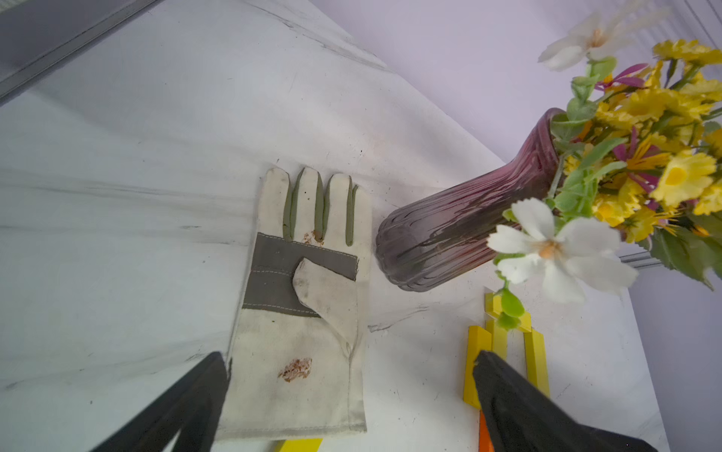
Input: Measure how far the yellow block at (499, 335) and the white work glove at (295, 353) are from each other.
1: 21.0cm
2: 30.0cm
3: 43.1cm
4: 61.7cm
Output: 2
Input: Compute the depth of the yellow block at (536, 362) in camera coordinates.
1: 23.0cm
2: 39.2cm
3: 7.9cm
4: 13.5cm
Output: 2
